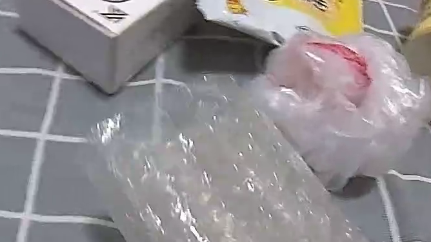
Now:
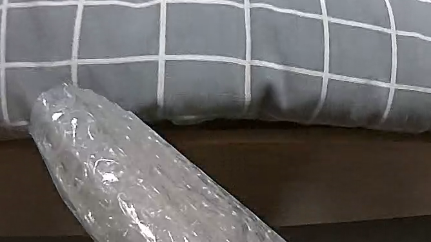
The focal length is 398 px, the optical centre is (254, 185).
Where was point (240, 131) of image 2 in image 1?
out of view
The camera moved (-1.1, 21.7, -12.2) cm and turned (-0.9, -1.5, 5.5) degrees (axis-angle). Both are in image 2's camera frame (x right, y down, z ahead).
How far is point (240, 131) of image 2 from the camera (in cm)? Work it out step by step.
Match in image 1: out of view, so can't triangulate
Depth: about 28.5 cm
